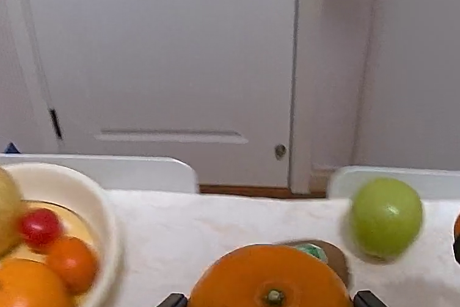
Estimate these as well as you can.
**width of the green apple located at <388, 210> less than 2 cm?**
no

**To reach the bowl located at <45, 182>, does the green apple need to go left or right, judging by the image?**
left

